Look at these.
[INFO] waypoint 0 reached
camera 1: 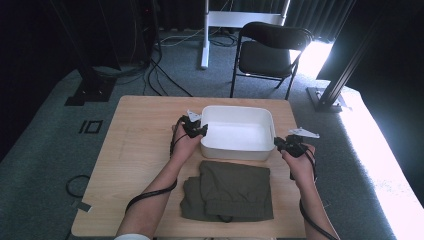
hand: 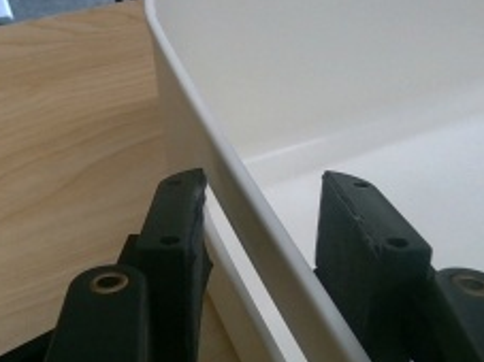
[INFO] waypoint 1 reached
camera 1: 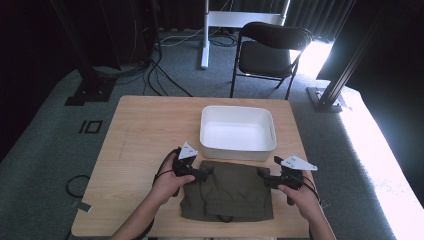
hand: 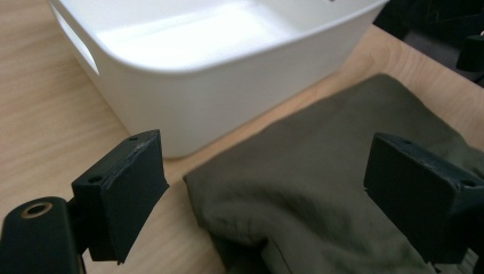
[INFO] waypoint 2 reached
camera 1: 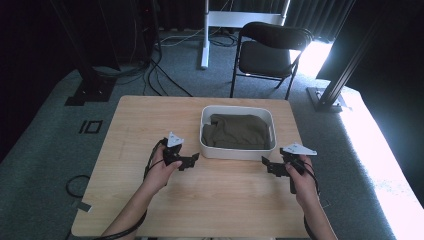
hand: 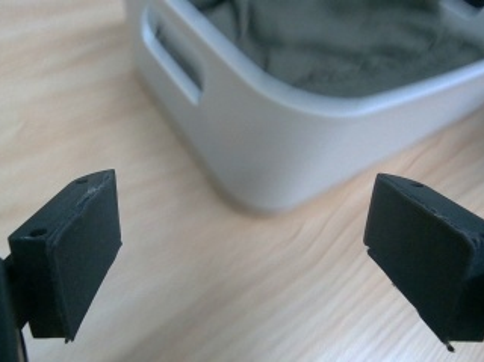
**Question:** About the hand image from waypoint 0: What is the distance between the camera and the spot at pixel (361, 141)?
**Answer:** 0.231 meters

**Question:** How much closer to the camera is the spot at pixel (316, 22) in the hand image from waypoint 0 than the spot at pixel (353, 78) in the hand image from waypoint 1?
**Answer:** 0.117 meters

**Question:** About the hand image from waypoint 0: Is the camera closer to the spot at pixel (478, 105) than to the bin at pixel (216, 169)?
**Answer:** Nope

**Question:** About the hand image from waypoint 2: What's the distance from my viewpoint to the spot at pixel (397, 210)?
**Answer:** 0.089 meters

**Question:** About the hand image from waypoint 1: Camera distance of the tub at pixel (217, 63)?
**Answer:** 0.132 meters

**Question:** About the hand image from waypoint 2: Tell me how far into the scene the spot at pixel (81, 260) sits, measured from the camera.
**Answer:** 0.072 meters

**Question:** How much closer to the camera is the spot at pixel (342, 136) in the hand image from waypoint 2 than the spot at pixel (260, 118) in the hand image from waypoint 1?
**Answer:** 0.087 meters

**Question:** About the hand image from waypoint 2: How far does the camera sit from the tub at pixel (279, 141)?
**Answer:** 0.148 meters

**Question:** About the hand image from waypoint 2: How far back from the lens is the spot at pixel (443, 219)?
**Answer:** 0.075 meters

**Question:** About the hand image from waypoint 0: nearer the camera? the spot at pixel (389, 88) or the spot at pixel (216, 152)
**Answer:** The spot at pixel (216, 152)

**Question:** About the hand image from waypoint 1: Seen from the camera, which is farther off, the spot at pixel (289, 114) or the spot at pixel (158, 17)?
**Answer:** The spot at pixel (158, 17)

